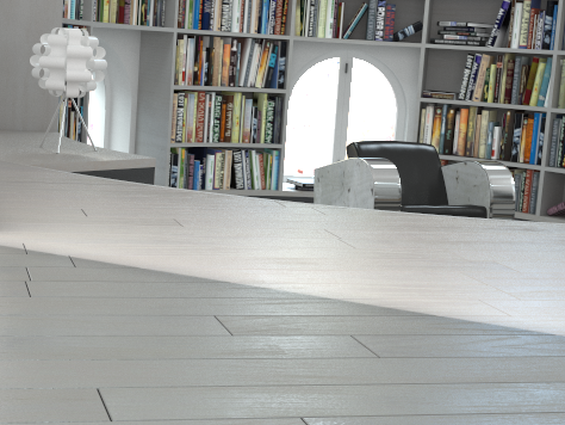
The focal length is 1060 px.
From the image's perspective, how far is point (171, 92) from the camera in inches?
278

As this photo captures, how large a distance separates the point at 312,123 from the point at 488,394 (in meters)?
32.3

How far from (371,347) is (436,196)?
13.7 feet

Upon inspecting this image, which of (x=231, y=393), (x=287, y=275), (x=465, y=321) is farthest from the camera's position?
(x=287, y=275)

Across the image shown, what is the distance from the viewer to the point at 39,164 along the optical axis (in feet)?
13.0

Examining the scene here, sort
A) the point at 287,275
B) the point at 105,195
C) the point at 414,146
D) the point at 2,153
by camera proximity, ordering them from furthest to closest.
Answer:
the point at 414,146
the point at 2,153
the point at 105,195
the point at 287,275

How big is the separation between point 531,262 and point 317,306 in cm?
85

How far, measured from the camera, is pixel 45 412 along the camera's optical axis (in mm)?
1361

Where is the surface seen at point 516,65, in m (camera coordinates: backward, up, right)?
(-7.40, 1.01, 1.59)

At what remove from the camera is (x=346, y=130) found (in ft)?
26.7

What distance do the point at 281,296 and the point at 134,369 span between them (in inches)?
23.4

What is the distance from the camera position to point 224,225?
291cm

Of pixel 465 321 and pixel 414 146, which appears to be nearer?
pixel 465 321

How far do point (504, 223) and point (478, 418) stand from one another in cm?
189

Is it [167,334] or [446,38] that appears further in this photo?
[446,38]

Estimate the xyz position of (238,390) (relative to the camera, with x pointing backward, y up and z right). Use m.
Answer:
(-1.52, -0.26, -0.06)

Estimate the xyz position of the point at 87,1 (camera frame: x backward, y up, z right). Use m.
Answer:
(-6.19, 1.25, -1.16)

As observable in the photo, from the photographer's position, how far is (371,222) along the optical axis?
10.3ft

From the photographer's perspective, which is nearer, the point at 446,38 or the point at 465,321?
the point at 465,321

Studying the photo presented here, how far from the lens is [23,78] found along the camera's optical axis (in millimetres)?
5275

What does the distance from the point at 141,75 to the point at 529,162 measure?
107 inches

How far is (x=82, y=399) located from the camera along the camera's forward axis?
1.42 m

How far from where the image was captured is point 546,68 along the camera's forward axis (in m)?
7.30
